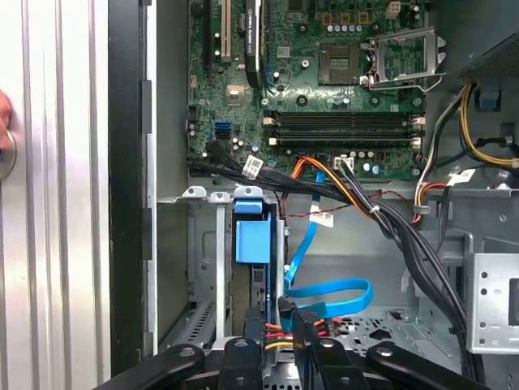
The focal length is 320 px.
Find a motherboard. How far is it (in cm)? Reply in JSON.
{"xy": [294, 79], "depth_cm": 33.6}
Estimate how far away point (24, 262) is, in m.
0.378
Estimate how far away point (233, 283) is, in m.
0.208
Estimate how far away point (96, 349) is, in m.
0.378
